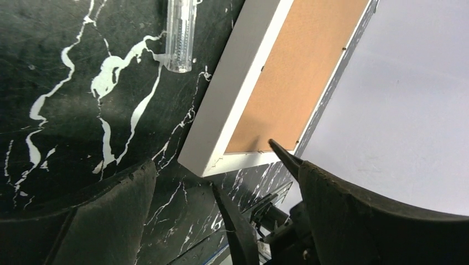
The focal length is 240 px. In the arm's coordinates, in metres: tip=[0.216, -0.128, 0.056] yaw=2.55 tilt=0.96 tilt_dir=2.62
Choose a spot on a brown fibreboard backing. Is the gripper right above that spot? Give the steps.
Brown fibreboard backing: at (321, 20)
Where the gripper would land: (175, 133)
Error right in the picture: about 0.227 m
Error up in the picture: about 0.009 m
Picture right, in the arm's axes = (cos(yaw), sin(yaw)) = (cos(2.55), sin(2.55)) = (-0.830, 0.558)
Picture up, in the arm's axes = (-sin(yaw), cos(yaw)) = (-0.558, -0.830)
Move = error right * picture right + error up * picture up = 0.227 * (-0.830, 0.558) + 0.009 * (-0.558, -0.830) = (-0.193, 0.119) m
Goal = tip + move = (0.216, -0.128) + (-0.193, 0.119) = (0.023, -0.009) m
Length of the move = sqrt((-0.193)^2 + 0.119^2) = 0.227 m
Lined up (within 0.02 m)? 0.227 >= 0.02, so no
